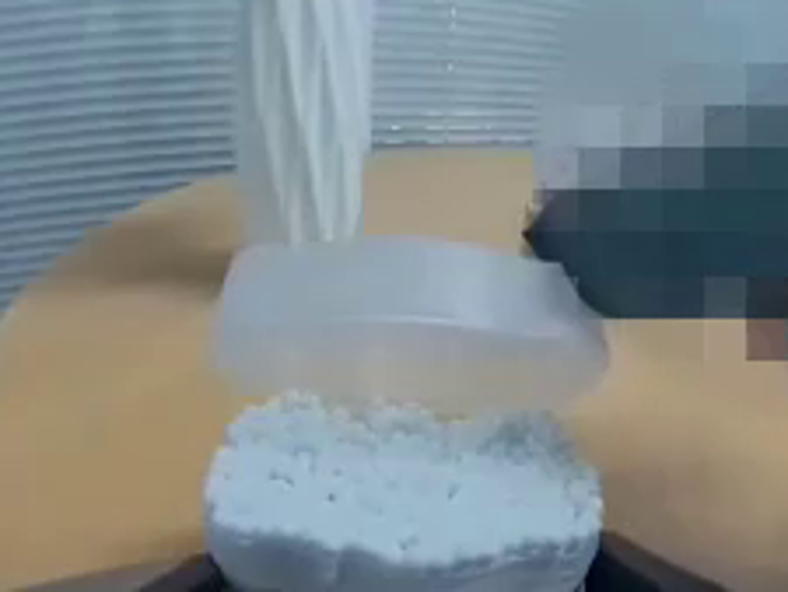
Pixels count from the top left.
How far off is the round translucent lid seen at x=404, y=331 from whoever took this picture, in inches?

3.3 in or so.

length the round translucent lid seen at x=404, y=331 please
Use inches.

It measures roughly 2.7 in.

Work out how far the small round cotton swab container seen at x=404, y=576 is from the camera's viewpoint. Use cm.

About 7.4 cm from the camera.

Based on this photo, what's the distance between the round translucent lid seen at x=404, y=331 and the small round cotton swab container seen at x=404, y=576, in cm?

Around 3.8 cm.

